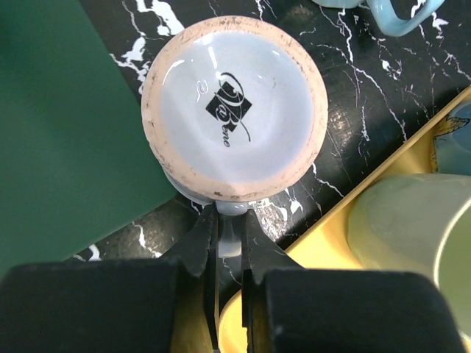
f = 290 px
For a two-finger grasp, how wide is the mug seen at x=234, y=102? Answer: I'd put it at 6.4 centimetres.
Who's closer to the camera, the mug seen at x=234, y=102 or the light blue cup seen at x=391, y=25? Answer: Pretty sure it's the mug.
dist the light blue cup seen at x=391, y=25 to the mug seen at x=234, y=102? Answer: It's about 16.5 centimetres.
